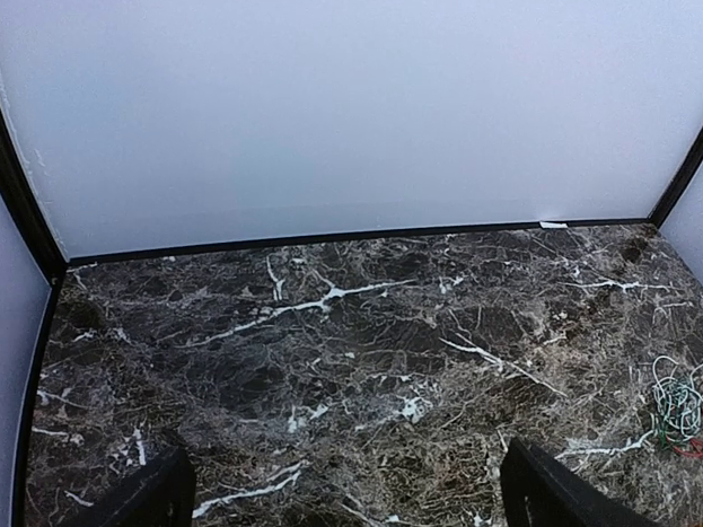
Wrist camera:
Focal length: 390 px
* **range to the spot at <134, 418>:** 316 millimeters
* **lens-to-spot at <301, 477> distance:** 305 millimeters
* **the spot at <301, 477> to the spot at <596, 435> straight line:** 327 millimeters
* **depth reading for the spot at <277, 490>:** 294 millimeters
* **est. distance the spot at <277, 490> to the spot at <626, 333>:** 506 millimeters
